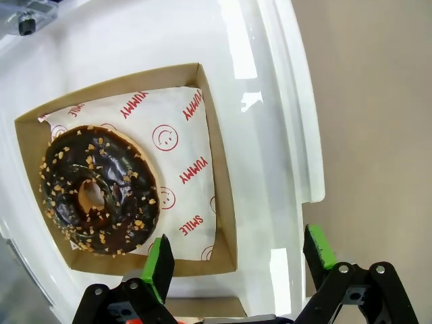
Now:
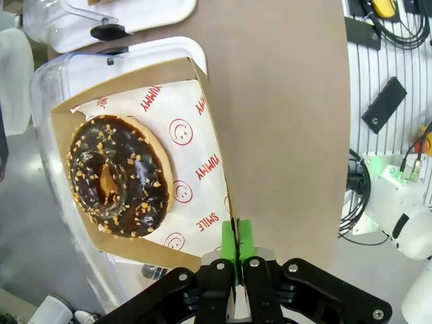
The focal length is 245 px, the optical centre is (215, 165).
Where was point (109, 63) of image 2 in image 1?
[22, 29]
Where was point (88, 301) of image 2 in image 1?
out of view
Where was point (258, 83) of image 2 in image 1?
[389, 46]
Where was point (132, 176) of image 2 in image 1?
moved
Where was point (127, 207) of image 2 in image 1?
moved
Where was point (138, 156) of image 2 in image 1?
moved
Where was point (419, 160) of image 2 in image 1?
out of view
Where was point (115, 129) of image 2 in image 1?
moved
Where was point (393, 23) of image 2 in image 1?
out of view
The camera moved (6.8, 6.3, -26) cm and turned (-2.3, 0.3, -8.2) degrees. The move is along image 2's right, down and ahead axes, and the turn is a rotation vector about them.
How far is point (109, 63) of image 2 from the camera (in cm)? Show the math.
Same point in image 1: (22, 29)
Lens distortion: too large to triangulate
Estimated depth ≈ 35.6 cm
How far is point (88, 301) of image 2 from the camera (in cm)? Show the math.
Same point in image 1: out of view, so can't triangulate
Estimated depth ≈ 203.3 cm
